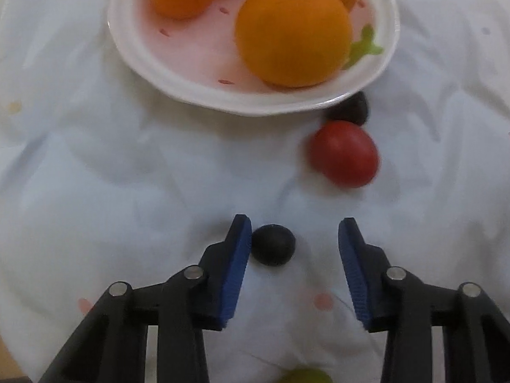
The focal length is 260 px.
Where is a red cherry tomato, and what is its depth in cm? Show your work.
Position in the image: (342, 152)
Endpoints: (316, 132), (374, 175)
Size in pixels = sqrt((374 - 316)^2 + (175 - 132)^2) = 72 px
Real size: about 3.8 cm
Depth = focal length * real size / size in pixels = 260 * 3.8 / 72 = 13.7 cm
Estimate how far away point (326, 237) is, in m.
0.135
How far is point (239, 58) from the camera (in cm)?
14.8
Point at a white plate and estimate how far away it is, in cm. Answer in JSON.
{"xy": [190, 60], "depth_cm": 13.7}
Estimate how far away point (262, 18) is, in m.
0.108
